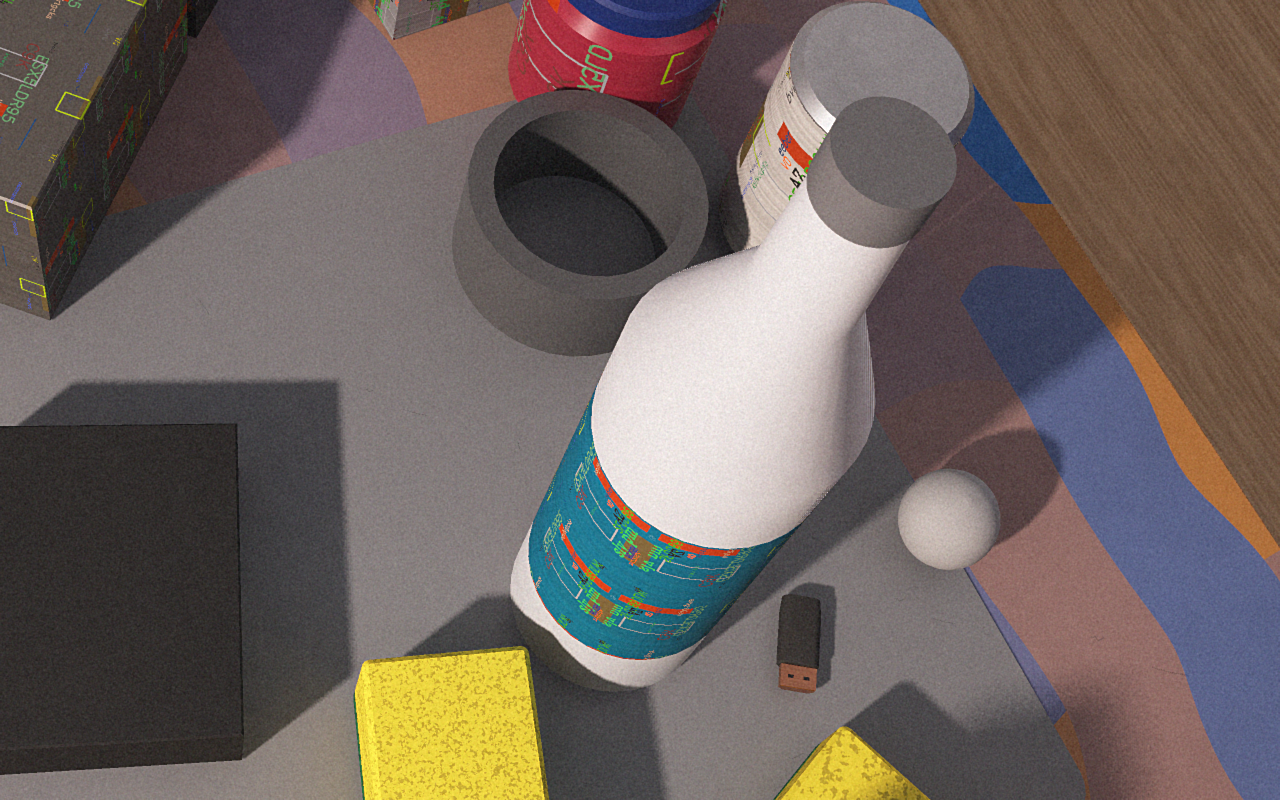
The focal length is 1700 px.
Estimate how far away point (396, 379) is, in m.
0.66
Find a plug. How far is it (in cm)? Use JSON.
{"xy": [798, 643], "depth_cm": 64.3}
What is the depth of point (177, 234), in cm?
66.6
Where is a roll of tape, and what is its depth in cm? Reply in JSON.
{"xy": [598, 156], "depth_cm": 70.5}
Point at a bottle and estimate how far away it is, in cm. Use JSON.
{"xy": [725, 414], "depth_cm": 44.6}
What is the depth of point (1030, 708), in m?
0.66
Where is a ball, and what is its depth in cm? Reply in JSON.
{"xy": [949, 519], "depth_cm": 64.8}
